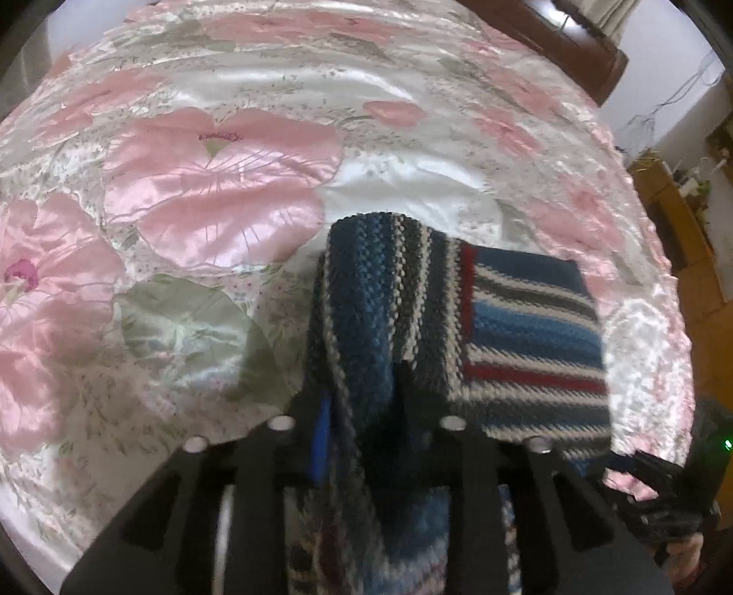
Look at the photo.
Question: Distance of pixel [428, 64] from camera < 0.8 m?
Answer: yes

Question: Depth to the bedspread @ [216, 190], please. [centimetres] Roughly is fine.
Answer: About 17 cm from the camera.

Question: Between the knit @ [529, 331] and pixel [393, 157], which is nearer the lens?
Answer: The knit @ [529, 331], I think.

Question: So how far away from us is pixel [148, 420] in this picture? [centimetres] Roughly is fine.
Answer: The depth is 11 cm.

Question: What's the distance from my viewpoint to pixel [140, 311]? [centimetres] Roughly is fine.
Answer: 13 cm, roughly.

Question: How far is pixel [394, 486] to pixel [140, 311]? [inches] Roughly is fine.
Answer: 6 in

